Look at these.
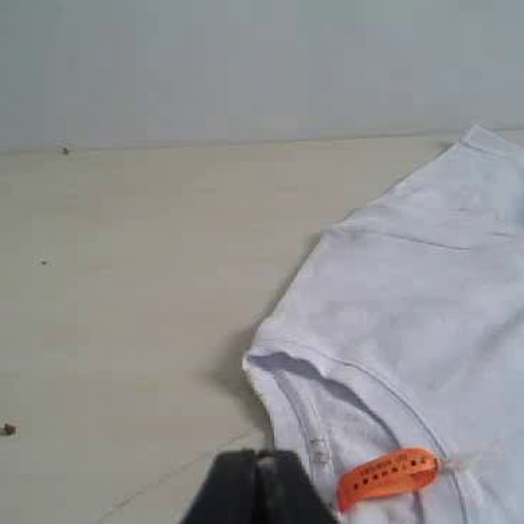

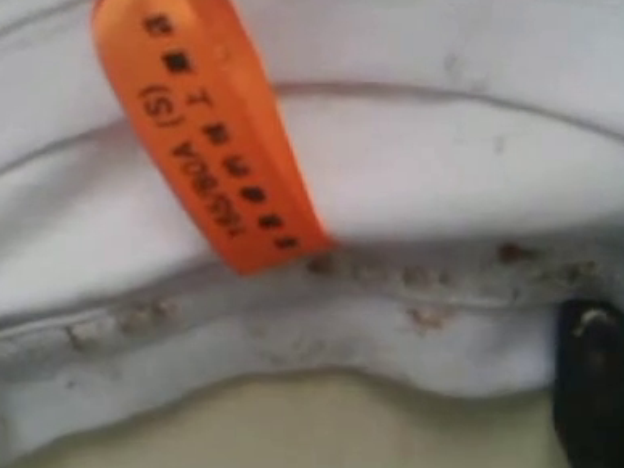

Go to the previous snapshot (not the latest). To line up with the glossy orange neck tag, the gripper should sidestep right.
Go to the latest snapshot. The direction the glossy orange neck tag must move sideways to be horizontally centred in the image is right.
